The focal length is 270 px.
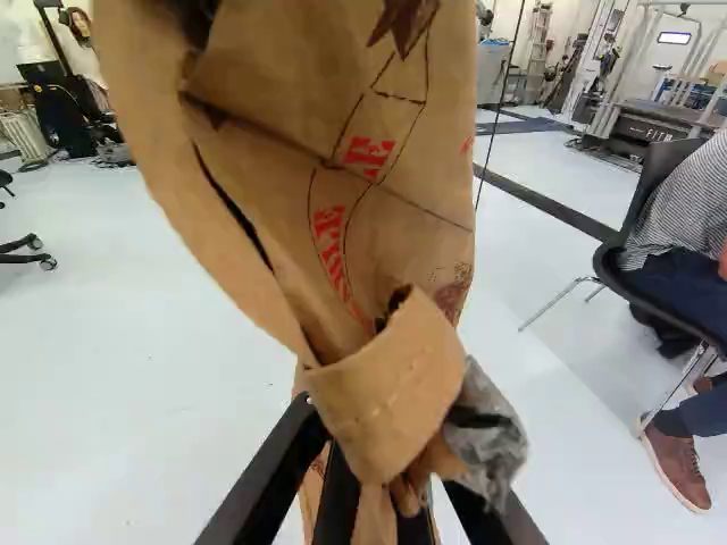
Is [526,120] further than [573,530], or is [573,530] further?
[526,120]

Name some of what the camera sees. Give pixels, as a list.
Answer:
- folded paper strip (381,392)

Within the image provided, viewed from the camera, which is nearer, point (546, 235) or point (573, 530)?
point (573, 530)

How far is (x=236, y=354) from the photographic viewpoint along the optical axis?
3.833ft

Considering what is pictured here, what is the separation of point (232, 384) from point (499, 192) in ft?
8.800

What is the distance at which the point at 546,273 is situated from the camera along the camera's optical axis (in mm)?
1671

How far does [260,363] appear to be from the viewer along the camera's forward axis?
1.135 metres

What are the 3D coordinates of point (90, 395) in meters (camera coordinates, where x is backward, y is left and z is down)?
(-1.011, 1.091, 0.430)

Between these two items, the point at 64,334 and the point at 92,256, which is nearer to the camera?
the point at 64,334

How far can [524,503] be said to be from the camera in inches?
31.63

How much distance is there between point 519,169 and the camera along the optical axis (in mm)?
3179

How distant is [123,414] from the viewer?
960 mm

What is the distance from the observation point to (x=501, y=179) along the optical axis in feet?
9.482

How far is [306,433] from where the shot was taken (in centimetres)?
11.2

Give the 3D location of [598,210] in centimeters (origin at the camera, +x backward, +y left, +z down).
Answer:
(-239.4, -200.1, -65.6)

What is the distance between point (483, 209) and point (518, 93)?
569.5 cm

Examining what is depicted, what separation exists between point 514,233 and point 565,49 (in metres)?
6.479

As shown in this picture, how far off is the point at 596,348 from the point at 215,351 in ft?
5.691
